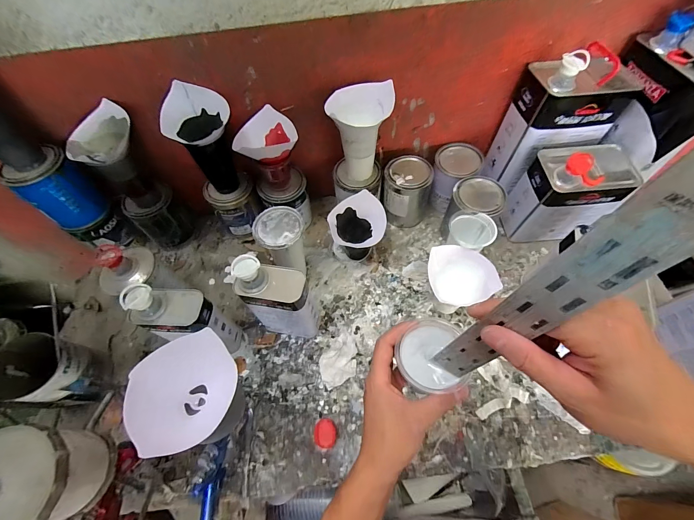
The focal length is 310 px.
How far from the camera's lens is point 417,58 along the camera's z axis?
0.530m

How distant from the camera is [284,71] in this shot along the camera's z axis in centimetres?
53.3

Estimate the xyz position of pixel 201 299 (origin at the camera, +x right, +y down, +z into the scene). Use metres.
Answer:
(-0.231, 0.063, 0.484)

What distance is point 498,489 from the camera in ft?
1.791

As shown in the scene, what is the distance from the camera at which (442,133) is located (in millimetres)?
691

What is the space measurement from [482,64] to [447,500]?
0.862 metres

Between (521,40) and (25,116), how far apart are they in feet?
2.734

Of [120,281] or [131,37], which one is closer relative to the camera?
[131,37]

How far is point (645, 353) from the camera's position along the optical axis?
6.63 inches

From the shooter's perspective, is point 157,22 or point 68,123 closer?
point 157,22

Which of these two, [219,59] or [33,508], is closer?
[33,508]

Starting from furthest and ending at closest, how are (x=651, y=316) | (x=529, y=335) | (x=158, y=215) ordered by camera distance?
(x=158, y=215) > (x=651, y=316) > (x=529, y=335)

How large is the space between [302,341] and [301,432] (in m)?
0.165

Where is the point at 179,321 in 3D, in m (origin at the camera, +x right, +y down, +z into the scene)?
(-0.260, 0.096, 0.473)

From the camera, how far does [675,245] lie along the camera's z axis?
0.121 m

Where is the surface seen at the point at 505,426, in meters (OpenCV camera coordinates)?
(0.279, 0.293, 0.539)

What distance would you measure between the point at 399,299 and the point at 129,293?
483 mm

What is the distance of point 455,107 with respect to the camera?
634 mm

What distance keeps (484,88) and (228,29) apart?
47.2 cm

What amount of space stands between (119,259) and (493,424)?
0.701 m

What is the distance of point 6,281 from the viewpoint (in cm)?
93.0

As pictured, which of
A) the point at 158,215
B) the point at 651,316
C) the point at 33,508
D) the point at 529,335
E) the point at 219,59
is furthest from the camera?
the point at 158,215

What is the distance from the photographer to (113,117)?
53.9 cm
